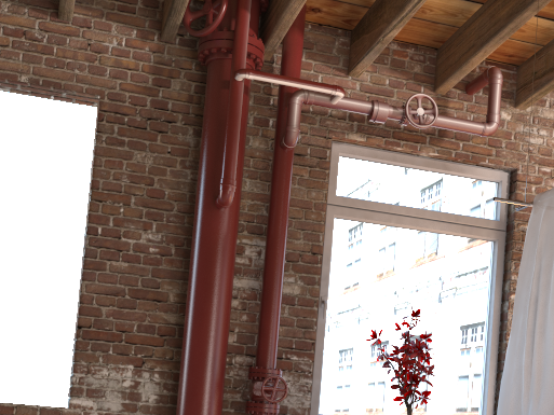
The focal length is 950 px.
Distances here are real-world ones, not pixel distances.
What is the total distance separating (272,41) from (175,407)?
2212mm

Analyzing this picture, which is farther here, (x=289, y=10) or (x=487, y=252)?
(x=487, y=252)

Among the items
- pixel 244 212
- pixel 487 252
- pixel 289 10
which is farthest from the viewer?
pixel 487 252

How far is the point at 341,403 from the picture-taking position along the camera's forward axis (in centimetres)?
581

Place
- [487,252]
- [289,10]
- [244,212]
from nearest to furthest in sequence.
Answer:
[289,10]
[244,212]
[487,252]

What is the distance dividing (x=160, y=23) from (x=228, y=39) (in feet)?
1.73

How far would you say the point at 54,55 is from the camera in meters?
5.71

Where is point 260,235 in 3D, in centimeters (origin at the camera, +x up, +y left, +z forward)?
(-17, 10, 581)

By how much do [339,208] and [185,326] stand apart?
4.30 feet

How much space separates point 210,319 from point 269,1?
1936mm

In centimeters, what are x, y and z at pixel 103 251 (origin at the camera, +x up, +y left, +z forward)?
(-26, 100, 555)

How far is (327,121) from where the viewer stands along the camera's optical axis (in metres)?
6.07

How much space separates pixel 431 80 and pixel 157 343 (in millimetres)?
2455

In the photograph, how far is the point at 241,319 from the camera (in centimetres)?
567

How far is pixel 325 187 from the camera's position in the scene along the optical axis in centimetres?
598

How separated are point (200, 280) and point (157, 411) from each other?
2.65ft

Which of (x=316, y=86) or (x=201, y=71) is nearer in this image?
(x=316, y=86)

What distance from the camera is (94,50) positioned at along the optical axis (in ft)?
19.0

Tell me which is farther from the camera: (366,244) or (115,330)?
(366,244)

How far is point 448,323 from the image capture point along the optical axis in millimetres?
6108

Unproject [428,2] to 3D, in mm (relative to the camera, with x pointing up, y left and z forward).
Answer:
(1180, -880, 5800)

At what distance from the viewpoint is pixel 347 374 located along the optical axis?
5866mm

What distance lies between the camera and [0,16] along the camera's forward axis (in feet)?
18.6
